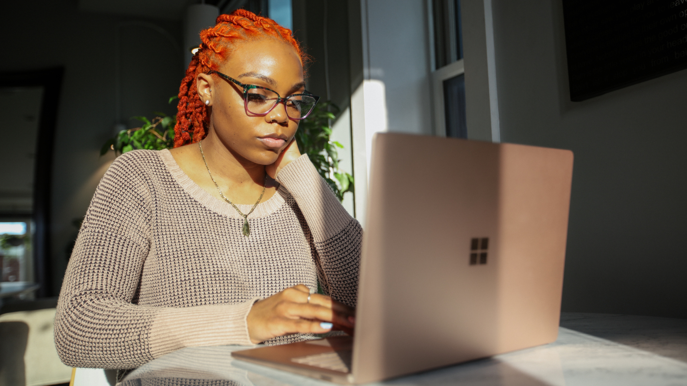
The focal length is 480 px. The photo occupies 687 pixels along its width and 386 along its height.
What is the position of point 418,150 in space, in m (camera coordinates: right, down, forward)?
(0.07, -0.04, 0.47)

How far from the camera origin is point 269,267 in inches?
45.5

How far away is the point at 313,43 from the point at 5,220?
3932 mm

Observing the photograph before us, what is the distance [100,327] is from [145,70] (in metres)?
5.62

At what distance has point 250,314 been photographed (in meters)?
0.75

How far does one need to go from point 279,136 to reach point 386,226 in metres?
0.74

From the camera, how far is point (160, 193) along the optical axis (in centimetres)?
111

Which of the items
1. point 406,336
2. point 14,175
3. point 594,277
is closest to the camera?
point 406,336

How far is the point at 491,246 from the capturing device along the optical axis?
0.55 m

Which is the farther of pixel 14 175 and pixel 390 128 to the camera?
pixel 14 175

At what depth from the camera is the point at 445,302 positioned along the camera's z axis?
1.69ft

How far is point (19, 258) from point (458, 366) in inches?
224

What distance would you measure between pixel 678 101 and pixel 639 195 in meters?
0.25

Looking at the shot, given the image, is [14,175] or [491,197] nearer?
[491,197]

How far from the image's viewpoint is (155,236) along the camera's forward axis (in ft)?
3.45

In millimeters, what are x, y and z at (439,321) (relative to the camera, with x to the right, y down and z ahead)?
(101, 137, 514)

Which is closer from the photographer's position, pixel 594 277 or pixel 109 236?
pixel 109 236

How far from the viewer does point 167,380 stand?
57cm

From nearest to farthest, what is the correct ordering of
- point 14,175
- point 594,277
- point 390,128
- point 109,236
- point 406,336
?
1. point 406,336
2. point 109,236
3. point 594,277
4. point 390,128
5. point 14,175

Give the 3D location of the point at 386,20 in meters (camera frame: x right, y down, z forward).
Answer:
(0.25, -0.99, 2.79)

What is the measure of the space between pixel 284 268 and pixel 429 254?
0.73 m

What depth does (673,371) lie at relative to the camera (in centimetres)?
54

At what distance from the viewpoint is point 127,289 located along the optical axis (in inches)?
37.1
